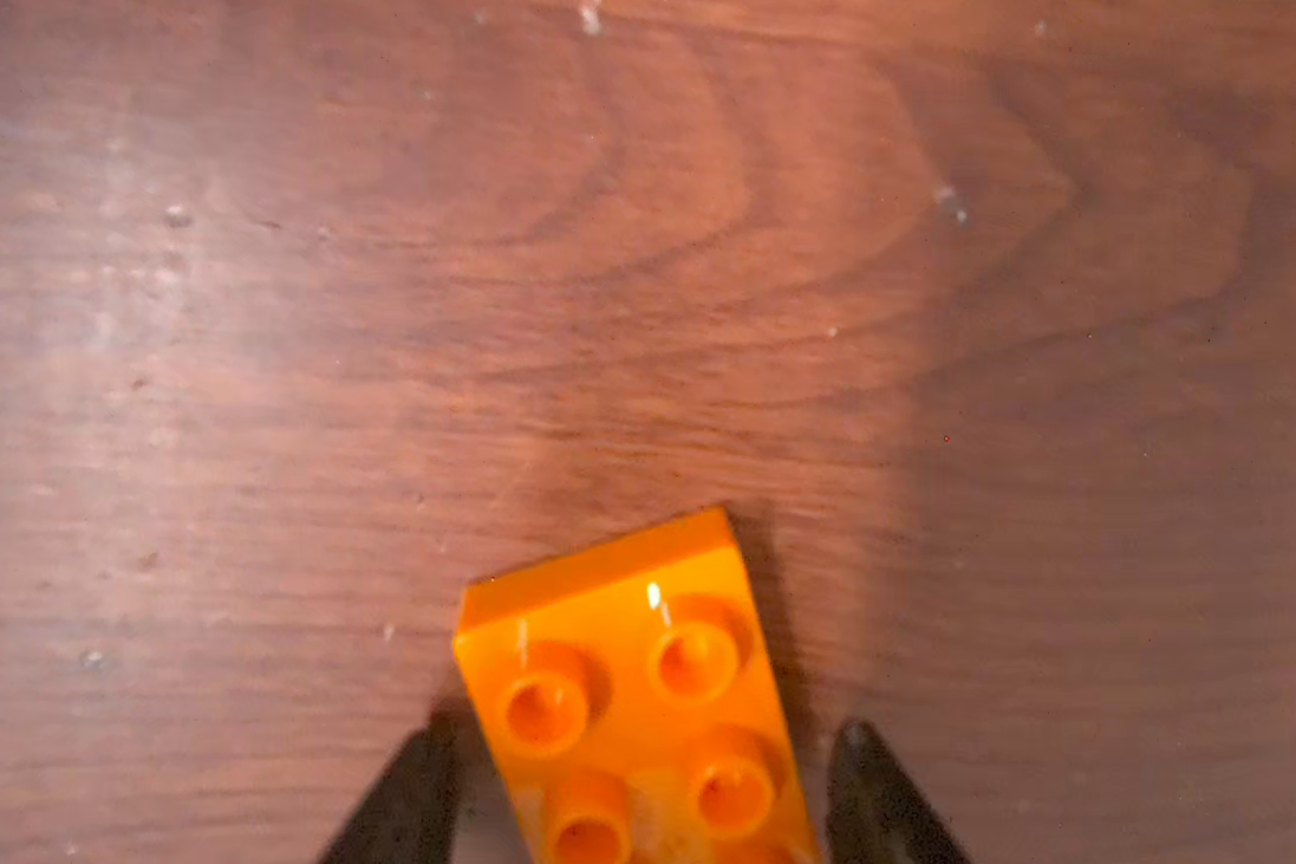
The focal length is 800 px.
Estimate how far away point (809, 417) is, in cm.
9.2
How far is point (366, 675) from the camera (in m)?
0.093
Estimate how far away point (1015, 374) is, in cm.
9.3
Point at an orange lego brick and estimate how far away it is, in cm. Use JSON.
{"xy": [610, 643], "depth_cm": 8.0}
